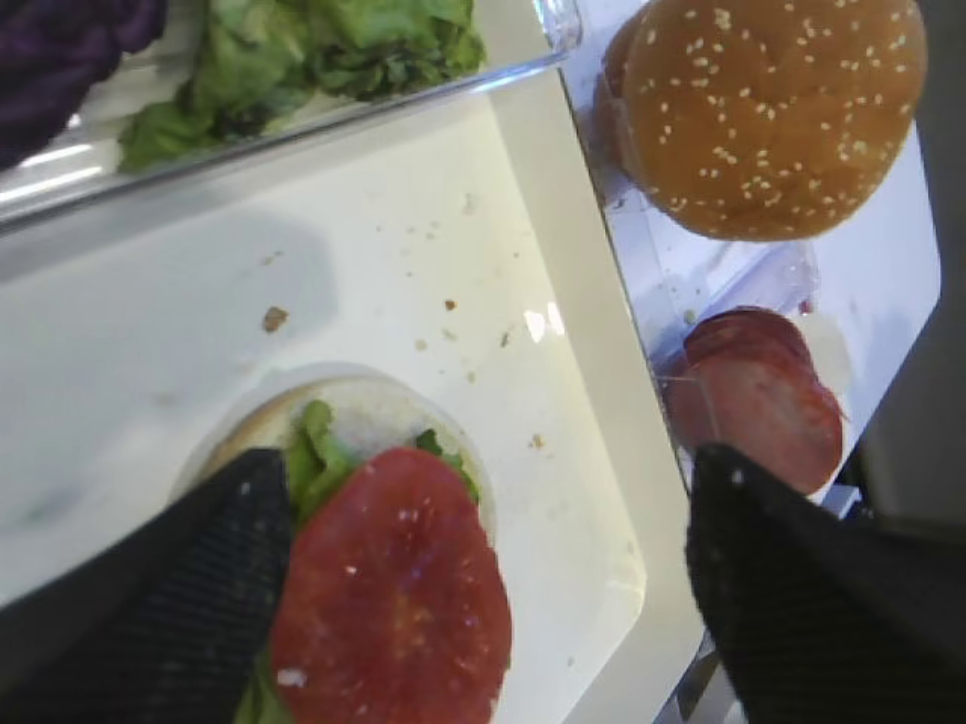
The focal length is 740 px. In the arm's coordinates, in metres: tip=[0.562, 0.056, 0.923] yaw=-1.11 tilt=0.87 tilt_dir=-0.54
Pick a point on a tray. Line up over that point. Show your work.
Tray: pixel (136, 297)
Spot straight below the gripper: (240, 456)
Offset right in the picture ≈ -0.025 m
Offset up in the picture ≈ 0.037 m
Picture right, in the arm's axes = (cos(yaw), sin(yaw)) = (cos(-1.11), sin(-1.11)) = (0.445, -0.896)
Picture up, in the arm's axes = (-sin(yaw), cos(yaw)) = (0.896, 0.445)
Move = offset right × picture right + offset up × picture up = -0.025 × (0.445, -0.896) + 0.037 × (0.896, 0.445) = (0.022, 0.039) m
Target = tip + move = (0.562, 0.056) + (0.022, 0.039) = (0.584, 0.095) m
Distance to move = √(0.022² + 0.039²) = 0.045 m
Lined up before moving (within 0.02 m)? 0.045 ≥ 0.02, so no
